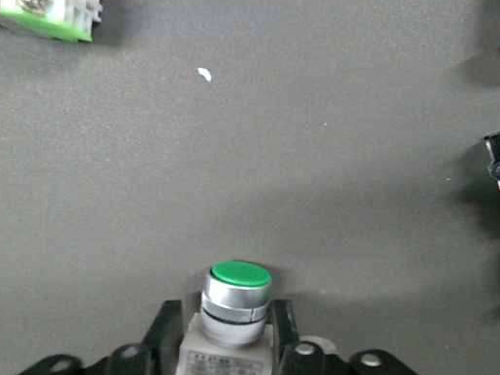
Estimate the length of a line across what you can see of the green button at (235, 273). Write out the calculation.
True span: about 2.4 cm
Opposite edges: (212, 273), (268, 273)
Span in the image = 268 - 212 = 56 px
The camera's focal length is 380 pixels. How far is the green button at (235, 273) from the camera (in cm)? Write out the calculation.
Distance = focal length * true span / span in the image = 380 * 2.4 / 56 = 16.3 cm
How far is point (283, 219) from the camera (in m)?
0.163
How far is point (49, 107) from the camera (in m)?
0.161
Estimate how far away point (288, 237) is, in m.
0.164
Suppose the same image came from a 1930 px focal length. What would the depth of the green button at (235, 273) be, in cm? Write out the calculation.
Distance = focal length * true span / span in the image = 1930 * 2.4 / 56 = 82.7 cm
